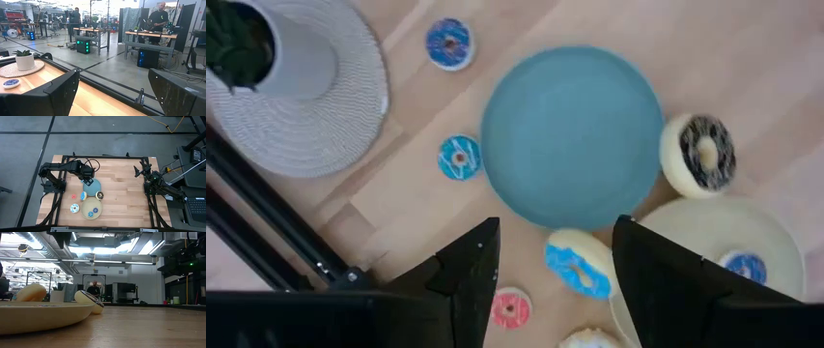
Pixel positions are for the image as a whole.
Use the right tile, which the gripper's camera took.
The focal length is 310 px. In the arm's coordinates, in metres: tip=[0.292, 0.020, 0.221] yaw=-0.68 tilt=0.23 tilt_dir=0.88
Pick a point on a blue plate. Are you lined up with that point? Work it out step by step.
Blue plate: pixel (573, 136)
Going straight down, the gripper lands at: (527, 171)
Error right in the image ≈ 0.048 m
Error up in the image ≈ 0.038 m
Image right, in the arm's axes = (cos(yaw), sin(yaw)) = (cos(-0.68), sin(-0.68)) = (0.778, -0.629)
Image up, in the arm's axes = (-sin(yaw), cos(yaw)) = (0.629, 0.778)
Move = error right × image right + error up × image up = 0.048 × (0.778, -0.629) + 0.038 × (0.629, 0.778) = (0.061, -0.001) m
Target = tip + move = (0.292, 0.020) + (0.061, -0.001) = (0.353, 0.019) m
Distance to move = √(0.061² + (-0.001)²) = 0.061 m
Lined up (within 0.02 m)? 0.061 ≥ 0.02, so no
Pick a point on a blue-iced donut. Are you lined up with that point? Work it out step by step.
Blue-iced donut: pixel (578, 268)
Going straight down, the gripper lands at: (527, 171)
Error right in the image ≈ 0.050 m
Error up in the image ≈ -0.091 m
Image right, in the arm's axes = (cos(yaw), sin(yaw)) = (cos(-0.68), sin(-0.68)) = (0.778, -0.629)
Image up, in the arm's axes = (-sin(yaw), cos(yaw)) = (0.629, 0.778)
Move = error right × image right + error up × image up = 0.050 × (0.778, -0.629) + (-0.091) × (0.629, 0.778) = (-0.018, -0.102) m
Target = tip + move = (0.292, 0.020) + (-0.018, -0.102) = (0.274, -0.082) m
Distance to move = √((-0.018)² + (-0.102)²) = 0.104 m
Lined up (within 0.02 m)? 0.104 ≥ 0.02, so no
